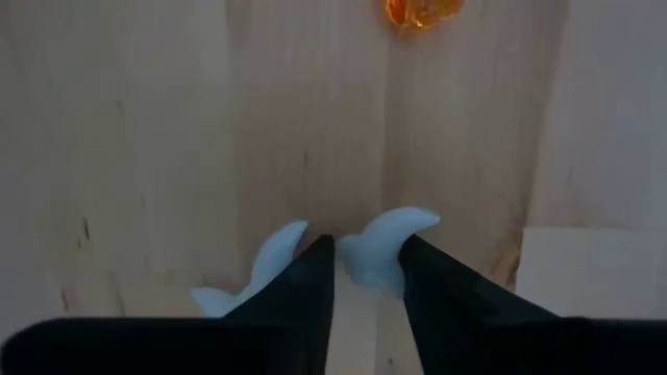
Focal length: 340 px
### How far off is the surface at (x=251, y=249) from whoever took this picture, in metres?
0.102 m

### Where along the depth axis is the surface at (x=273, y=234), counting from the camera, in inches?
4.0 in

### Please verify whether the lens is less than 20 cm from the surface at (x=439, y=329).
yes

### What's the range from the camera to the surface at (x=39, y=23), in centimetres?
8.9 cm

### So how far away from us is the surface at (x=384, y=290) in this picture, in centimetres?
10.5 cm

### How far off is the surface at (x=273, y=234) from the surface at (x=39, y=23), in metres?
0.084 m

